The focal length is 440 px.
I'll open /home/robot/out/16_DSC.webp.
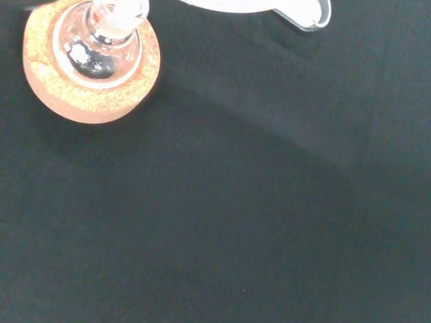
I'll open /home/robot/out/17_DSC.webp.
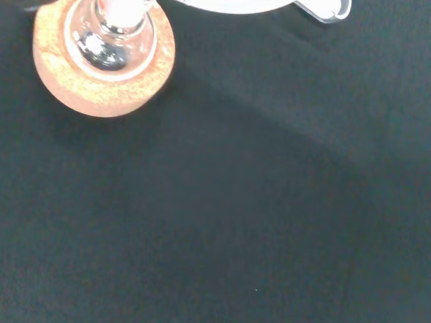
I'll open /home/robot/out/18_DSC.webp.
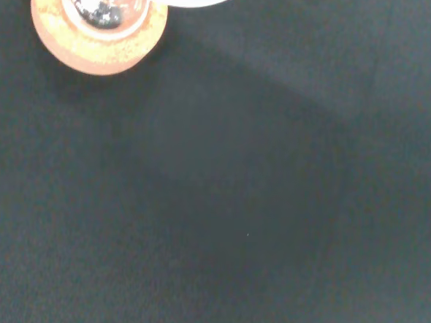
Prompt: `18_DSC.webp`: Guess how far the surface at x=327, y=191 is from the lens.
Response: 0.360 metres

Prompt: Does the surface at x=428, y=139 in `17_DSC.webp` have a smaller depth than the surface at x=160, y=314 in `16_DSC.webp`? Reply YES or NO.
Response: NO

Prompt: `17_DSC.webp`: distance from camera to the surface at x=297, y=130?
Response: 0.331 metres

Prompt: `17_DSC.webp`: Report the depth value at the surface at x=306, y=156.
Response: 0.331 metres

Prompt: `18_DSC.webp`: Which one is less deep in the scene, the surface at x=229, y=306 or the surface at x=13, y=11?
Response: the surface at x=13, y=11

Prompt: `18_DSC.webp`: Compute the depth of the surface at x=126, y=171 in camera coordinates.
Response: 0.295 metres

